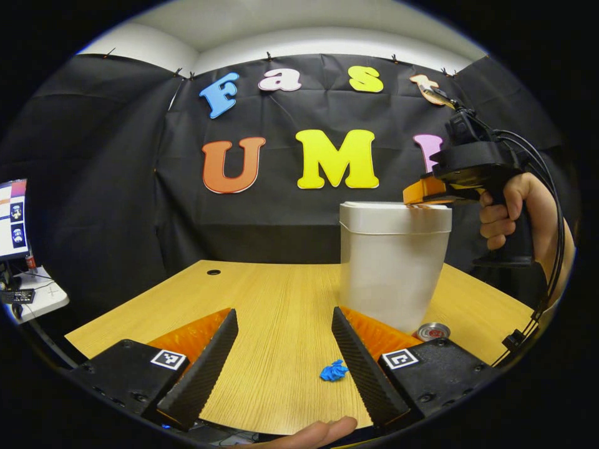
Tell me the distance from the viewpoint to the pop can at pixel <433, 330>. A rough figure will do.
~27 cm
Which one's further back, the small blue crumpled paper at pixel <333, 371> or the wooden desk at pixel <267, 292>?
the wooden desk
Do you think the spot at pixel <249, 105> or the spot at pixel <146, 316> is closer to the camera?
the spot at pixel <146, 316>
